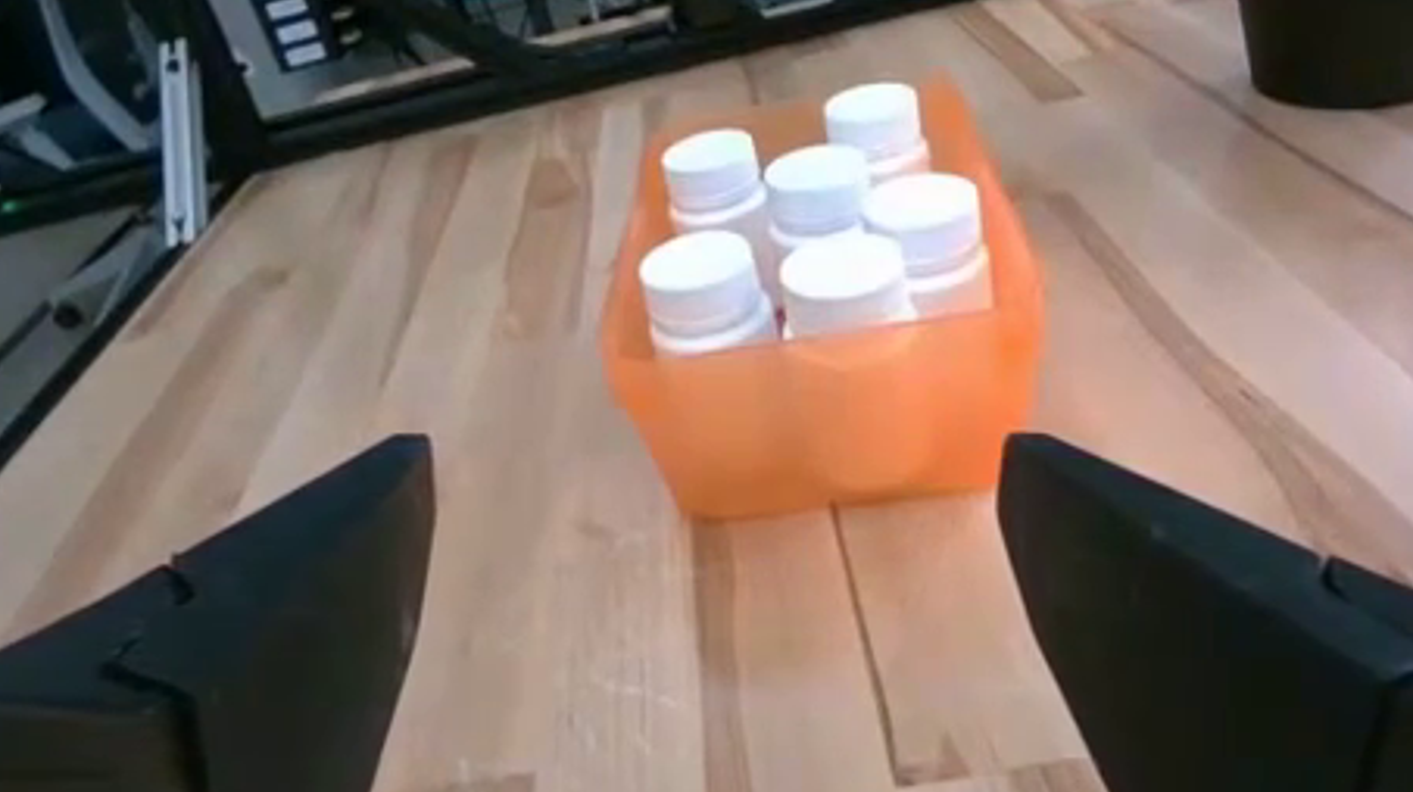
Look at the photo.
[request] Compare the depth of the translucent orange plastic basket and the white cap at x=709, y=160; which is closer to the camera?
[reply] the translucent orange plastic basket
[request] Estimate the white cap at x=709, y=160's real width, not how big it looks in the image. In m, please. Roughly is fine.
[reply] 0.03 m
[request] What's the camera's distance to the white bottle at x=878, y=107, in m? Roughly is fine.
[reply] 0.38 m
